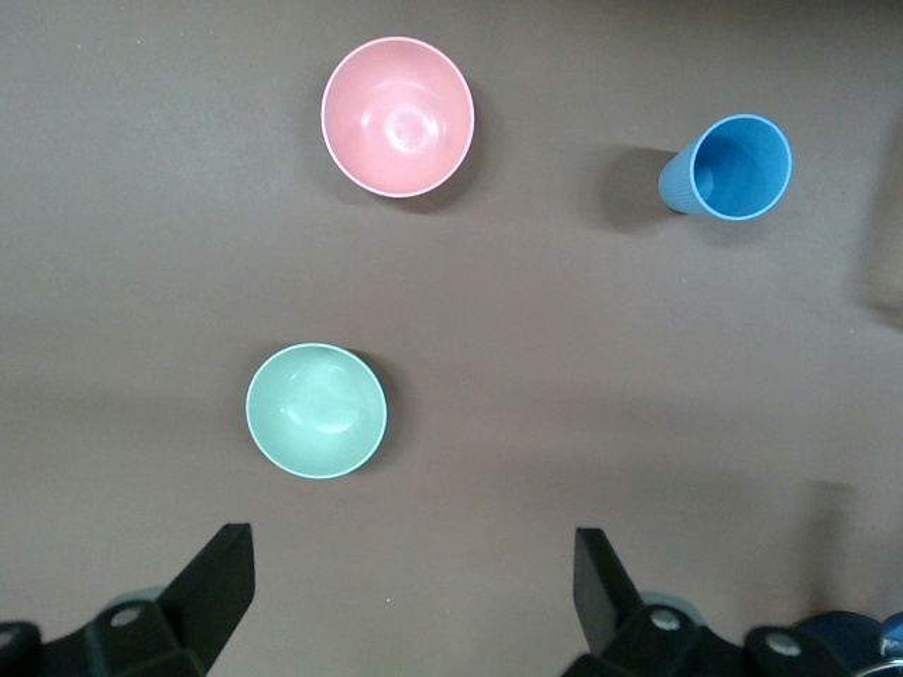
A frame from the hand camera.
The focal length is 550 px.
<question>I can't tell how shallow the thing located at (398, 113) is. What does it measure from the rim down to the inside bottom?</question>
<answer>about 0.038 m</answer>
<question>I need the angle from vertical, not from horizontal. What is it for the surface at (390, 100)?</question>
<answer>about 72 degrees</answer>
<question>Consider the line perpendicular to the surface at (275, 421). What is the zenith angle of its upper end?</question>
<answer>about 54 degrees</answer>
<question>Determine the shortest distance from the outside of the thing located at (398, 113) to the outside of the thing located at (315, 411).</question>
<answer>about 0.156 m</answer>
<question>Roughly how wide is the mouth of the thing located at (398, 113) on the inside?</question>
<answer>about 0.126 m</answer>
